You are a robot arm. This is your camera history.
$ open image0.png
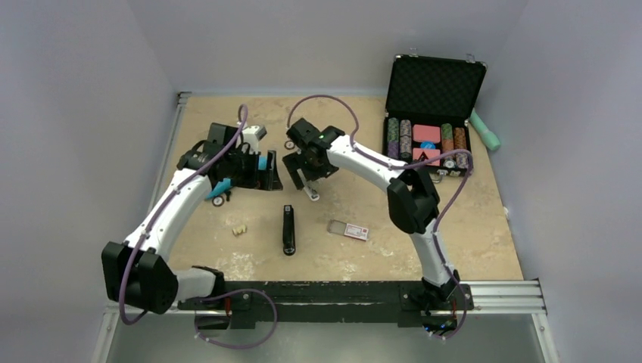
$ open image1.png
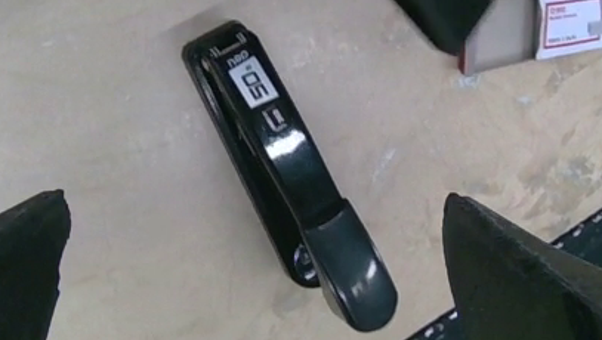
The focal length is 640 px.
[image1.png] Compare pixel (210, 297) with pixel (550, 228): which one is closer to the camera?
pixel (210, 297)

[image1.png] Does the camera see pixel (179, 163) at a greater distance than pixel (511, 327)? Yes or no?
yes

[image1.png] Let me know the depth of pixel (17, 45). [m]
0.257 metres

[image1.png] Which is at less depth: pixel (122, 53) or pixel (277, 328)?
pixel (122, 53)

